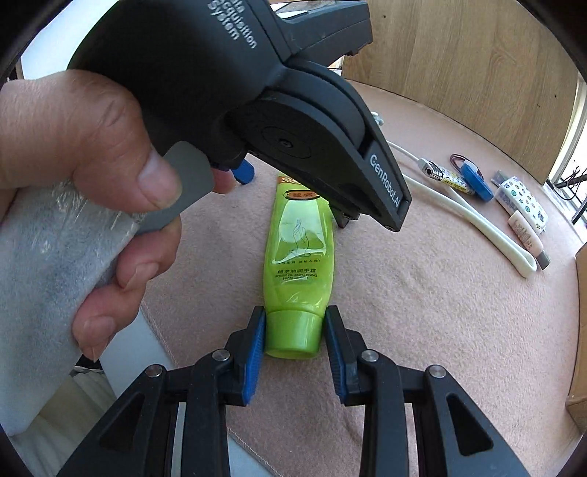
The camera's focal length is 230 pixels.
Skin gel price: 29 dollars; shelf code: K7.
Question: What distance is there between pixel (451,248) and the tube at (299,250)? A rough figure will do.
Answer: ~5 inches

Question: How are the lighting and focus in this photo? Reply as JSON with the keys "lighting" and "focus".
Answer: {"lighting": "bright and fairly even", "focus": "mostly sharp"}

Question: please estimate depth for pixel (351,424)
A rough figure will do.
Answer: ~4 inches

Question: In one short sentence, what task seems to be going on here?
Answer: Someone seems to be using a hand-held gripper to grasp or place a tube on the table.

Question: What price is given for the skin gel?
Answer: 29 dollars

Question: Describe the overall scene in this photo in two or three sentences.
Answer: A person's hand holds a black gripper device above a table with a beige covering. A bright green tube stands on its cap between black gripper fingers. Several small items, including a long white object and a white patterned packet, lie toward the back and right of the table.

